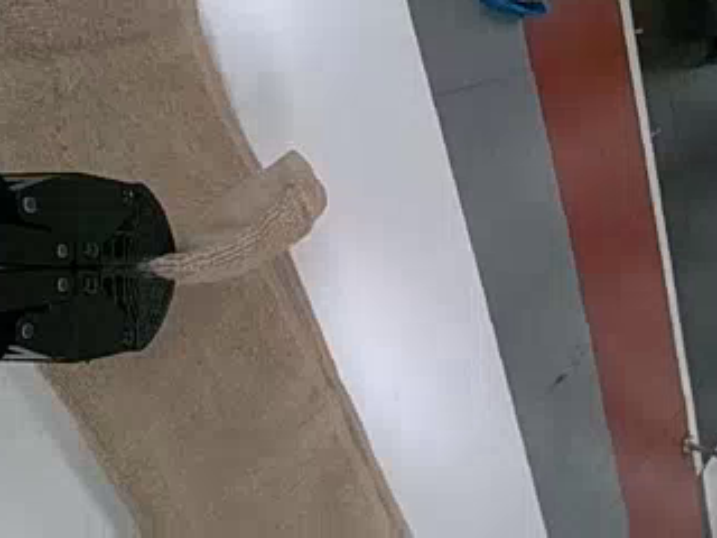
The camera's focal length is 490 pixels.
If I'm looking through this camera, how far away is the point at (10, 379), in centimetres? The point at (10, 379) sits 24.9 centimetres from the camera.
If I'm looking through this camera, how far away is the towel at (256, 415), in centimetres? The towel at (256, 415) sits 32.8 centimetres from the camera.
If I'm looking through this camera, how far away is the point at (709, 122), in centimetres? The point at (709, 122) sits 311.4 centimetres from the camera.
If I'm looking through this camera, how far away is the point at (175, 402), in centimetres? The point at (175, 402) sits 29.4 centimetres from the camera.
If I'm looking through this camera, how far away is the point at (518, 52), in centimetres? The point at (518, 52) sits 190.0 centimetres from the camera.
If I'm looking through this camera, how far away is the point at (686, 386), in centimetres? The point at (686, 386) sits 288.4 centimetres from the camera.
